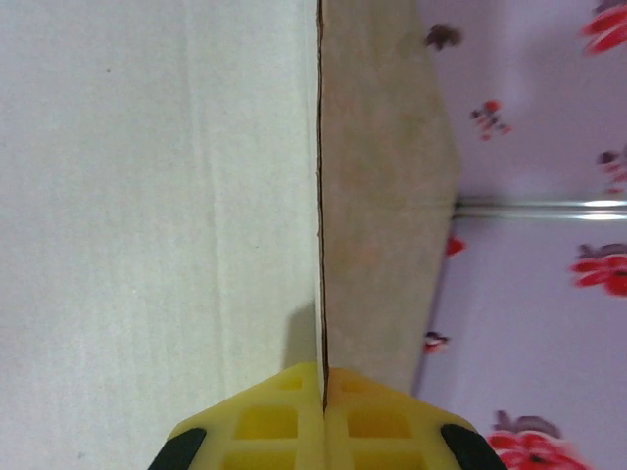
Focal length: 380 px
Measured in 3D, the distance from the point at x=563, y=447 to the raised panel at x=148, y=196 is 21.1 inches.
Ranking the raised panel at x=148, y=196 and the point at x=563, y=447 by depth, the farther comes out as the point at x=563, y=447.
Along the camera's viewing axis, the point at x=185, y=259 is 6.1 inches out.
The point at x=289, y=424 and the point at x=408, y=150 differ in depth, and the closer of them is the point at x=289, y=424.
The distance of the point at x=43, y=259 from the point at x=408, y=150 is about 14.4 inches.
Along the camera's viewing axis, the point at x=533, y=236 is 23.9 inches out.
